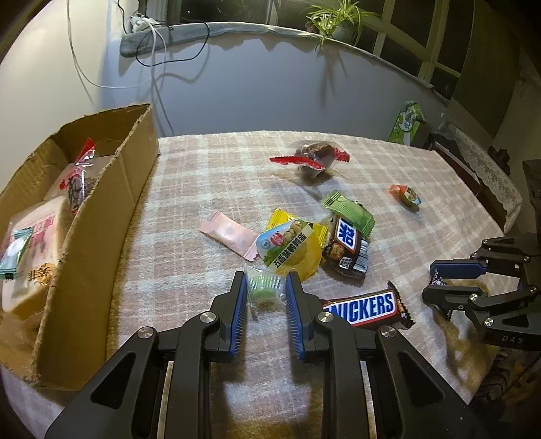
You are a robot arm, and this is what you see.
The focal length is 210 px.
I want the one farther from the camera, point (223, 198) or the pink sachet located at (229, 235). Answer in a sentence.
Point (223, 198) is the more distant one.
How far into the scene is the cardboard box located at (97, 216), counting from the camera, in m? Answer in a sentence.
It's roughly 0.092m from the lens.
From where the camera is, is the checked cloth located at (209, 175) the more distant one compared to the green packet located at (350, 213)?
yep
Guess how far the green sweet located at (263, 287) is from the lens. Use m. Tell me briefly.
Close to 0.119m.
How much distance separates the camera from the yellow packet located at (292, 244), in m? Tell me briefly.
Roughly 0.136m.
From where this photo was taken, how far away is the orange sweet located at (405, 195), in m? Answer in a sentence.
I'd say 0.203m.
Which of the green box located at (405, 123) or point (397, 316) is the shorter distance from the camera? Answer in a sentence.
I'd say point (397, 316).
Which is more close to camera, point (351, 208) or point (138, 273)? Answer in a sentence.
The closer one is point (138, 273).
